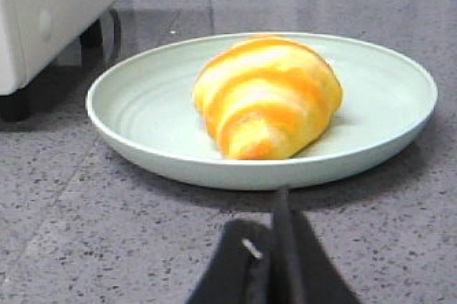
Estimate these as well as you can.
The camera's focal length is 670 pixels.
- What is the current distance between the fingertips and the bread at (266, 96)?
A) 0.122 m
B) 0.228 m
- B)
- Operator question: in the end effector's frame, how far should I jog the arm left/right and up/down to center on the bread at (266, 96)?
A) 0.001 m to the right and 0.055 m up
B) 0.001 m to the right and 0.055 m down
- B)
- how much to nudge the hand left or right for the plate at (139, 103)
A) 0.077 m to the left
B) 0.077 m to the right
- A)
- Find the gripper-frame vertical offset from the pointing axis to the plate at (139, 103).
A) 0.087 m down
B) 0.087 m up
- A)
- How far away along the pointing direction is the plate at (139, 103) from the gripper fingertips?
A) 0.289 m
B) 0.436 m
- A)
